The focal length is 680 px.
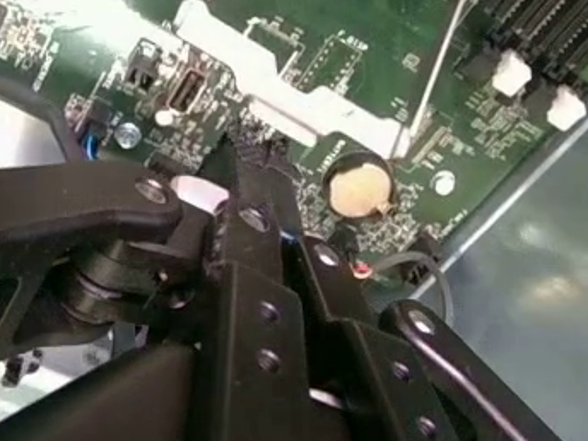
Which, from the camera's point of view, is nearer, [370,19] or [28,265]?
[28,265]

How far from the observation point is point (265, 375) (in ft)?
0.27

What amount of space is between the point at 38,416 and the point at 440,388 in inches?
2.68

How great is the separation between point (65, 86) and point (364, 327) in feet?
0.42

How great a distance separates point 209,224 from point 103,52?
8.4 cm

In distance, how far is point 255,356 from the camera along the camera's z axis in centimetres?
8.3

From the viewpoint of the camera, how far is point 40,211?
0.09 m

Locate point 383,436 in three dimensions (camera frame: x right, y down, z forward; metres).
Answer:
(0.011, 0.026, 0.085)

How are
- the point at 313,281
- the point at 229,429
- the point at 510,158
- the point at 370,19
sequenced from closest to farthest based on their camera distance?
1. the point at 229,429
2. the point at 313,281
3. the point at 370,19
4. the point at 510,158

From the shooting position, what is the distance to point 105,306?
0.11m

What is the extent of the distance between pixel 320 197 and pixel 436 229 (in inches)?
1.68

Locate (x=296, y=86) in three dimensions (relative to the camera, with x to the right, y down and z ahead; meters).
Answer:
(0.000, -0.039, 0.200)

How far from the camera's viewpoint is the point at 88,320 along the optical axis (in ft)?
0.35

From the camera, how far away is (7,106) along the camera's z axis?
20.6cm

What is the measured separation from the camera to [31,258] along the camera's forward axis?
0.09 meters

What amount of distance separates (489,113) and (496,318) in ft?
0.21

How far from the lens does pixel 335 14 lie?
7.45 inches

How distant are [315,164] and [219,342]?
0.455ft

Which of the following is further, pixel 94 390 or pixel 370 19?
pixel 370 19

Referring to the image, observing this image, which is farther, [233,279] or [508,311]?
[508,311]

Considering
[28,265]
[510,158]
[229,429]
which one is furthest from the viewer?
[510,158]

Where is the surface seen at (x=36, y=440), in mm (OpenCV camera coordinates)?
(-24, 21, 62)

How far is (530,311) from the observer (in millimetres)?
229
